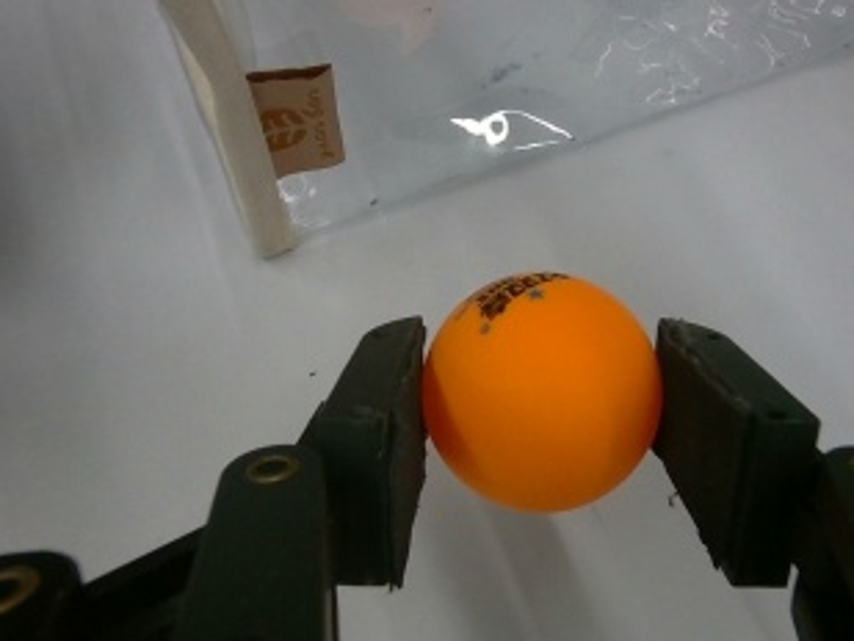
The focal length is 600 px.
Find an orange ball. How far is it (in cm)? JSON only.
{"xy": [543, 385], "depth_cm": 7.2}
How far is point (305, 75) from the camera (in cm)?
12.1
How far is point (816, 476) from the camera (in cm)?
6.7
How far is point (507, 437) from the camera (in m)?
0.074
